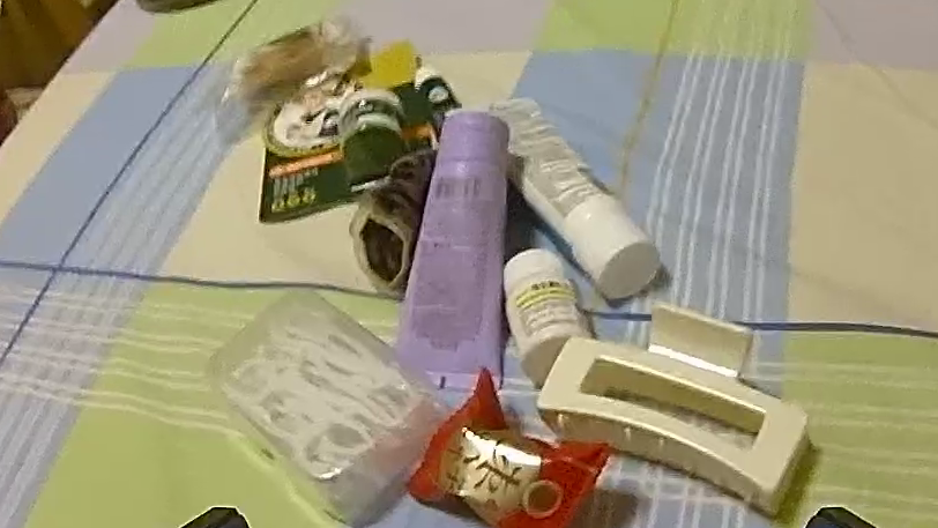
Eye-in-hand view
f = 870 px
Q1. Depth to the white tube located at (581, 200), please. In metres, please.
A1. 0.329 metres

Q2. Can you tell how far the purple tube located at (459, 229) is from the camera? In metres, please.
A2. 0.325 metres

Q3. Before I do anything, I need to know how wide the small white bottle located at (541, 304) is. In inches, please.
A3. 1.0 inches

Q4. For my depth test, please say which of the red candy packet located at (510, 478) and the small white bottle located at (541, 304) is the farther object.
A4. the small white bottle

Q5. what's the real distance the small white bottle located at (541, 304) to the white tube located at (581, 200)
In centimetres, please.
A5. 5.1 centimetres

